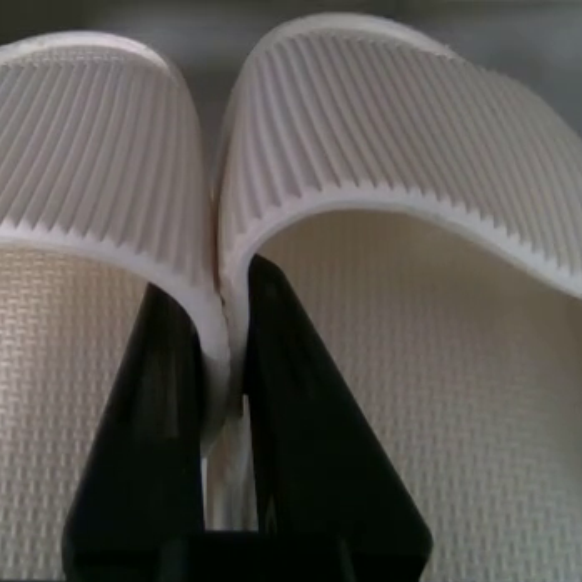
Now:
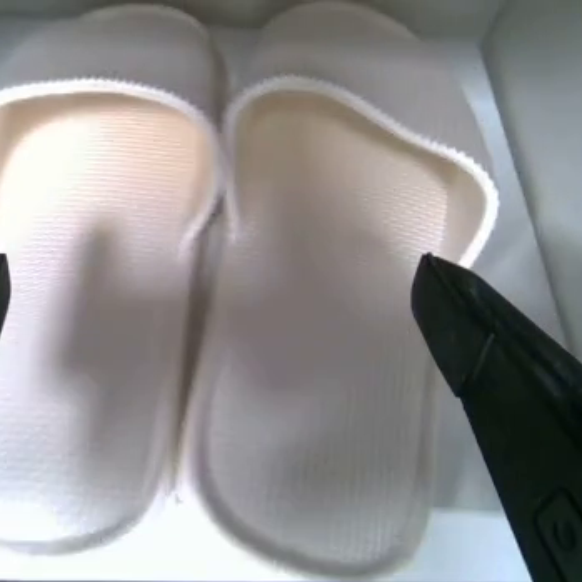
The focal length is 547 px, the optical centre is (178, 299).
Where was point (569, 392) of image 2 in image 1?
on the gripper
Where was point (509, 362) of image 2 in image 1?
on the gripper
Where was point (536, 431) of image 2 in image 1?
on the gripper
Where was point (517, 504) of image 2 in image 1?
on the gripper
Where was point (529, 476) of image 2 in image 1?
on the gripper
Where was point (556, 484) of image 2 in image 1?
on the gripper
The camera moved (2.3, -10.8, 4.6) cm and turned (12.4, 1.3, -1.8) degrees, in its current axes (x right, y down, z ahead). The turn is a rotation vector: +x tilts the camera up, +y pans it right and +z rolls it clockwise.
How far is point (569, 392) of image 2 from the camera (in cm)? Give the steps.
Same point in image 1: it moves with the camera, so can't triangulate
Depth ≈ 8.2 cm
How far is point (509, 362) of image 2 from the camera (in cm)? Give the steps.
Same point in image 1: it moves with the camera, so can't triangulate
Depth ≈ 9.1 cm
